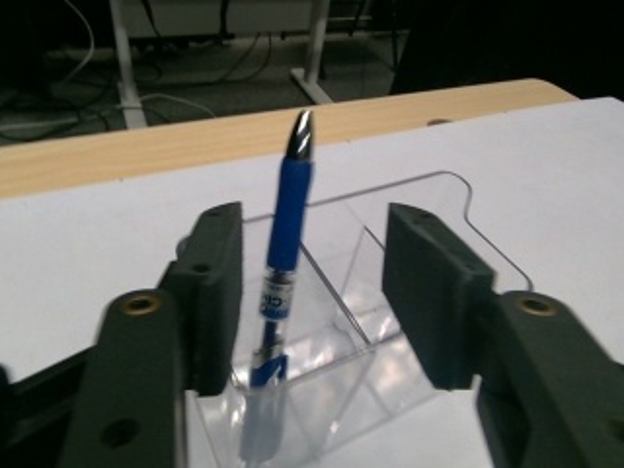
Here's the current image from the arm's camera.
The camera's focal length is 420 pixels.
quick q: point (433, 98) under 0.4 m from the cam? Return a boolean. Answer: False
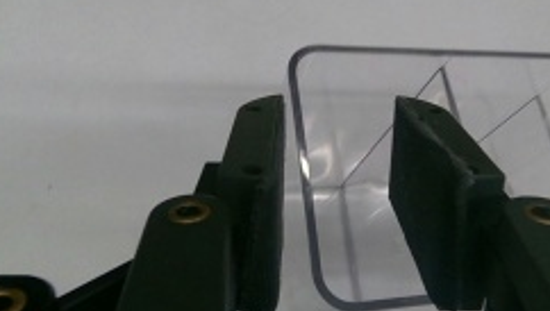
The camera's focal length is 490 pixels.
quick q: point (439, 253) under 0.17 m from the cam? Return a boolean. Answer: True
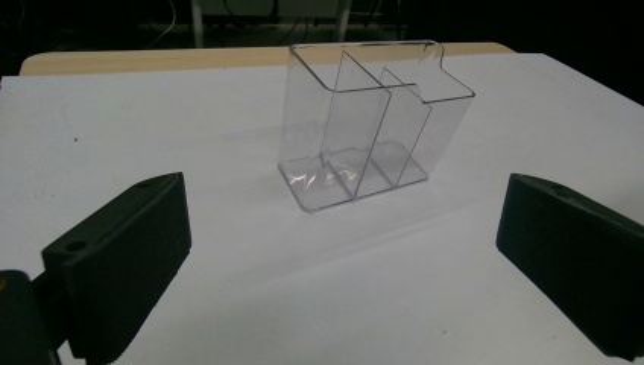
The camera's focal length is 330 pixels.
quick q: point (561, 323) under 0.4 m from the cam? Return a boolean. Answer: True
